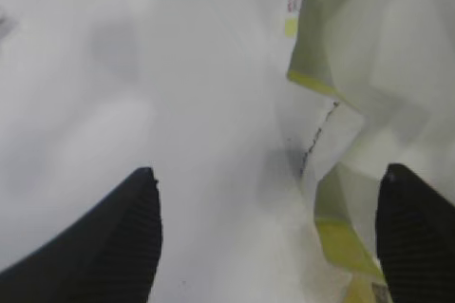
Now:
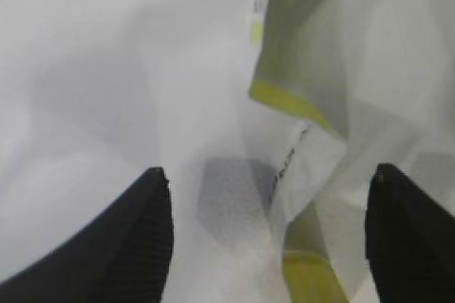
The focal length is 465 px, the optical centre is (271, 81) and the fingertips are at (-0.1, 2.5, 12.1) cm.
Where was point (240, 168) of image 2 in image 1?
[275, 145]
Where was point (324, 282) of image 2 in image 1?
[349, 241]
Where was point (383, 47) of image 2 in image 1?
[396, 39]
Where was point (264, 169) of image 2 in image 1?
[295, 145]
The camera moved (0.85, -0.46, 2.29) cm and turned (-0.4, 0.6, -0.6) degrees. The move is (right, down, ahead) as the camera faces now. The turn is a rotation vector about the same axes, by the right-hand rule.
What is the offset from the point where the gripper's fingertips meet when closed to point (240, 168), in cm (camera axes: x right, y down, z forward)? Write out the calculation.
Match in image 1: (275, 145)
Lens distortion: small
Without the rotation = (275, 145) rotated by (0.4, -0.6, 0.6) degrees = (269, 142)
Parallax in x = 269 - 240 = 29 px
Pixels from centre = 269 - 271 = -2 px
Depth = (focal length · move right - pixels from centre · move ahead) / parallax = (465 · 0.85 - (-2) · 2.29) / 29 = (395.25 - (-4.58)) / 29 = 399.83 / 29 = 13.8 cm
Right of the camera = (x - centre x) · depth / focal length = (240 - 271) · 13.8 / 465 = -0.9 cm
Down from the camera = (y - centre y) · depth / focal length = (168 - 81) · 13.8 / 465 = 2.6 cm
Offset = (right, down, depth) - fingertips = (-0.9, 2.6, 13.8) - (-0.1, 2.5, 12.1) = (-0.8, 0.1, 1.7) cm
Between the fingers? no
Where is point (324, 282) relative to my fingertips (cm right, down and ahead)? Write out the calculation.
Match in image 1: (349, 241)
Lens distortion: small
Without the rotation = (349, 241) rotated by (0.4, -0.6, 0.6) degrees = (342, 238)
Parallax in y = 238 - 282 = -44 px
Pixels from centre = 238 - 81 = 157 px
Depth = (focal length · move down - pixels from centre · move ahead) / parallax = (465 · (-0.46) - 157 · 2.29) / (-44) = (-213.9 - 359.53) / (-44) = -573.43 / (-44) = 13.0 cm
Right of the camera = (x - centre x) · depth / focal length = (324 - 271) · 13.0 / 465 = 1.5 cm
Down from the camera = (y - centre y) · depth / focal length = (282 - 81) · 13.0 / 465 = 5.6 cm
Offset = (right, down, depth) - fingertips = (1.5, 5.6, 13.0) - (-0.1, 2.5, 12.1) = (1.6, 3.1, 0.9) cm
Between the fingers? no
